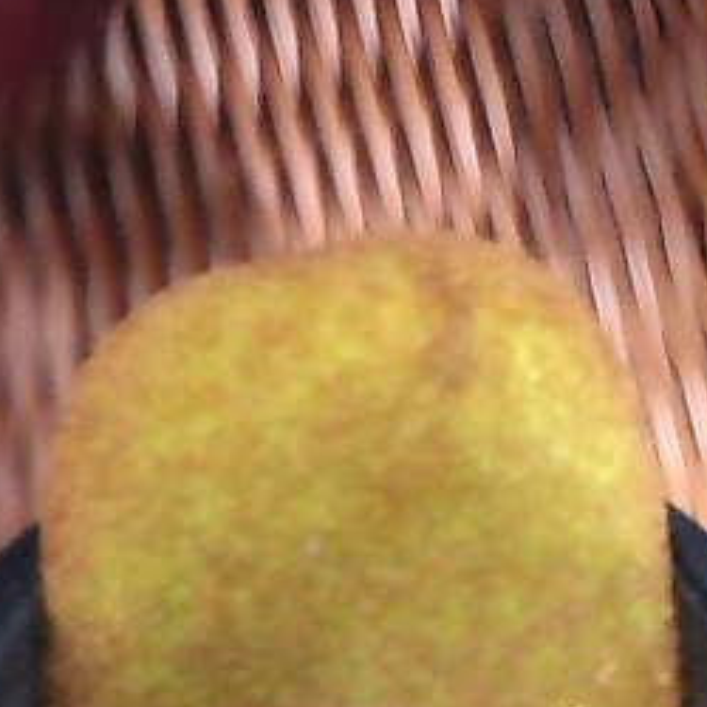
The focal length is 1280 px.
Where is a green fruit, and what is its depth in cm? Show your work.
Location: (357, 552)
Edges: (43, 578), (668, 578)
Size in pixels = 668 - 43 = 625 px
True size ≈ 4.9 cm
Distance = focal length * true size / size in pixels = 1280 * 4.9 / 625 = 10.0 cm
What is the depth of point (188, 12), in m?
0.164
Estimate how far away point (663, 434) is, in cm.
17.2
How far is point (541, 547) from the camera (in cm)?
9.8
